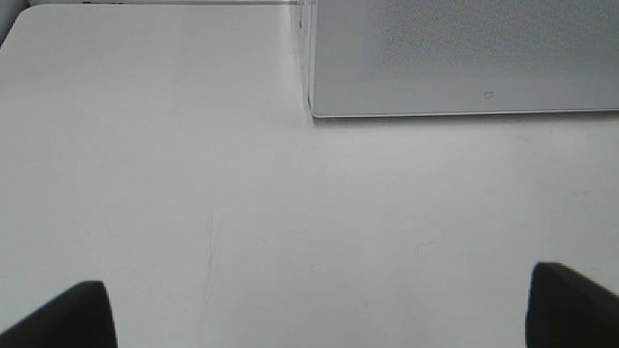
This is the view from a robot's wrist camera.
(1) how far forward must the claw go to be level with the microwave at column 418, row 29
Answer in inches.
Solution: I'd say 14.6 in.
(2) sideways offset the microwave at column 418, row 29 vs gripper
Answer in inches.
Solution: Maybe 3.4 in to the right.
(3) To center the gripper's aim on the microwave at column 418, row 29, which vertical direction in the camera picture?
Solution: Go up.
